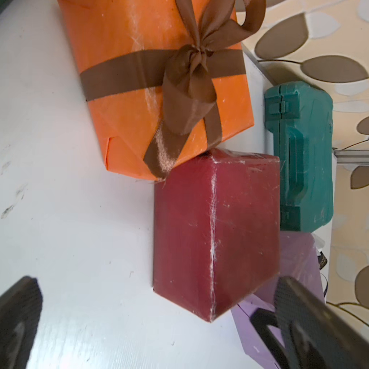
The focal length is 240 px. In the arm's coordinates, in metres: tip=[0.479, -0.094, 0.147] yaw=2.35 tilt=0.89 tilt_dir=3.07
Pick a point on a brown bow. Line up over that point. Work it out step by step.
Brown bow: pixel (191, 63)
Where the gripper would land: (46, 231)
Gap right in the picture ≈ 0.056 m
Gap up in the picture ≈ 0.111 m
Picture right, in the arm's axes = (cos(yaw), sin(yaw)) = (cos(2.35), sin(2.35)) = (-0.703, 0.711)
Picture up, in the arm's axes = (-sin(yaw), cos(yaw)) = (-0.711, -0.703)
Move = gap right × picture right + gap up × picture up = 0.056 × (-0.703, 0.711) + 0.111 × (-0.711, -0.703) = (-0.118, -0.038) m
Target = tip + move = (0.479, -0.094) + (-0.118, -0.038) = (0.361, -0.132) m
Length of the move = √((-0.118)² + (-0.038)²) = 0.124 m
Lined up already (within 0.02 m)? 0.124 ≥ 0.02, so no
